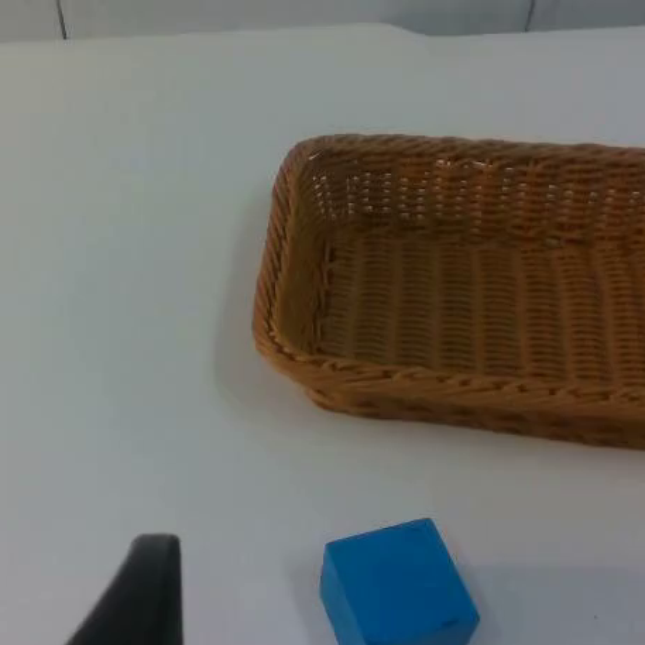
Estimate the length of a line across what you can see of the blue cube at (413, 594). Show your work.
Physical span ≈ 6.4 cm
Edge pixels: (329, 623), (461, 579)
Apparent span = √((461 − 329)² + (623 − 579)²) = 139 px
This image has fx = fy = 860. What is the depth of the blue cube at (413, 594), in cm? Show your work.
Depth = focal length × physical span / apparent span = 860 × 6.4 / 139 = 39.6 cm
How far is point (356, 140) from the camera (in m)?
0.539
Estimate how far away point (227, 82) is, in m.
0.696
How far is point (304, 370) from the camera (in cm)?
42.4
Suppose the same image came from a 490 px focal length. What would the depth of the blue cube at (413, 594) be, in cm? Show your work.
Depth = focal length × physical span / apparent span = 490 × 6.4 / 139 = 22.6 cm
